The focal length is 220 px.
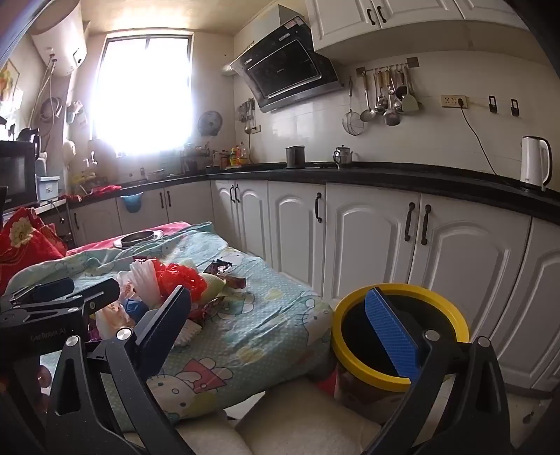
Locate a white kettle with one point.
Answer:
[536, 163]

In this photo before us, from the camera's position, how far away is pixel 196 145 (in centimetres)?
207.8

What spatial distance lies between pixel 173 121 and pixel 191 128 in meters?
0.23

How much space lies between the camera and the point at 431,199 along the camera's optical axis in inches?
20.46

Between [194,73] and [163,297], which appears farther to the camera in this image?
[194,73]

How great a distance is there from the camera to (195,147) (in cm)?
203.1

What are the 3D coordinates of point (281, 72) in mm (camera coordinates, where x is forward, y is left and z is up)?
(1316, -30, 1193)

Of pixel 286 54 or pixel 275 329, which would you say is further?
pixel 286 54

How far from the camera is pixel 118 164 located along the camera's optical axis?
163.3 centimetres

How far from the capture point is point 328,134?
1.39m

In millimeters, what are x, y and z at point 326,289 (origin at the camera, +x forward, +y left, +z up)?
(971, -228, -282)

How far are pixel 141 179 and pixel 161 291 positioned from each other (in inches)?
79.55

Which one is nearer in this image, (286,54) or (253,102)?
(286,54)

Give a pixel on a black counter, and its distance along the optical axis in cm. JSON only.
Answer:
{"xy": [385, 177], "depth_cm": 61.5}

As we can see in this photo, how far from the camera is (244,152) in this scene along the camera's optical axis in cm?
201.6

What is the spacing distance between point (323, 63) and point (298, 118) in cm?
54.9

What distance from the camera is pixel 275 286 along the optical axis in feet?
1.25

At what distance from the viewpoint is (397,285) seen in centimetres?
41.9

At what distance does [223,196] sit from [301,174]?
888 mm

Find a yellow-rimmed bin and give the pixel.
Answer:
(363, 338)
